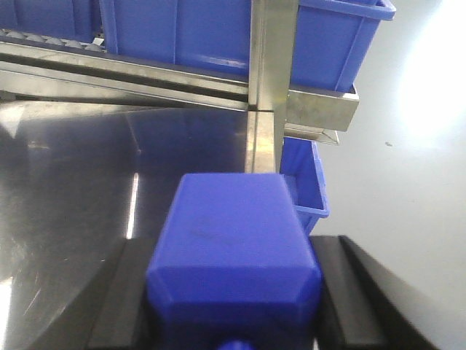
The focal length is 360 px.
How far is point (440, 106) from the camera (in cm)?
253.8
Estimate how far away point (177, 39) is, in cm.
70.8
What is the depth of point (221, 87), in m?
0.692
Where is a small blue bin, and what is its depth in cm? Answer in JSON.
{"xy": [301, 169], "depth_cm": 133.5}
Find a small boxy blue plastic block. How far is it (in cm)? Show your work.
Pixel: (234, 273)
Endpoints: (151, 261), (315, 261)
Apparent size = 315 - 151 = 164 px
Actual size: about 4.2 cm
Depth = focal length * actual size / apparent size = 360 * 4.2 / 164 = 9.2 cm
